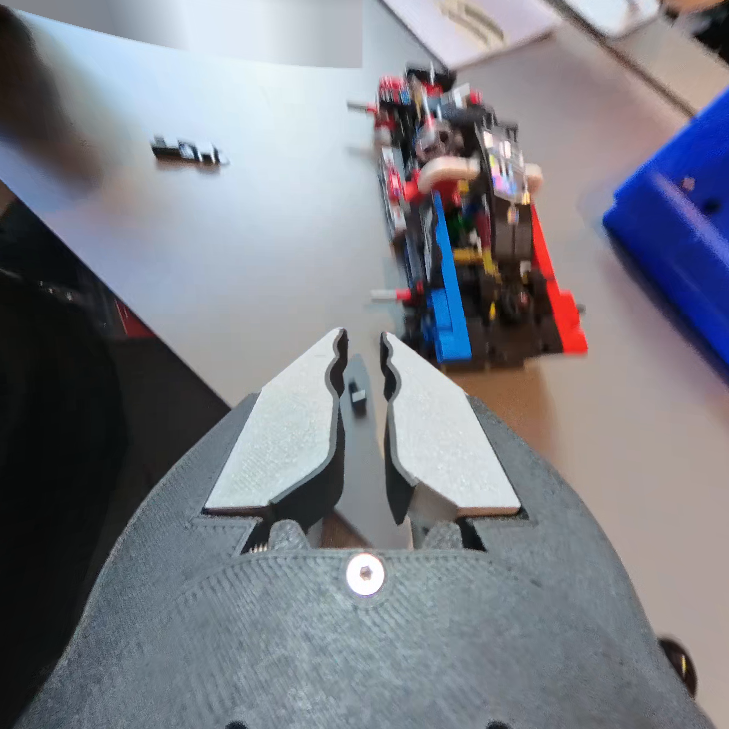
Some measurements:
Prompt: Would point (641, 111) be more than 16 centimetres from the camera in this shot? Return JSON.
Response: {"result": true}

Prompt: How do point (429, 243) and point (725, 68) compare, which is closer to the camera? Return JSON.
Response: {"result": "point (429, 243)"}

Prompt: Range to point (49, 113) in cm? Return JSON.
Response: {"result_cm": 20.0}

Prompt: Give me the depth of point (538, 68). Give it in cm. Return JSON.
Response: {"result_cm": 32.9}

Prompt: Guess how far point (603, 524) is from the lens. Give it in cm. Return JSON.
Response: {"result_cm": 19.1}

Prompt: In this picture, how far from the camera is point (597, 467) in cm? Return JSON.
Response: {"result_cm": 20.2}

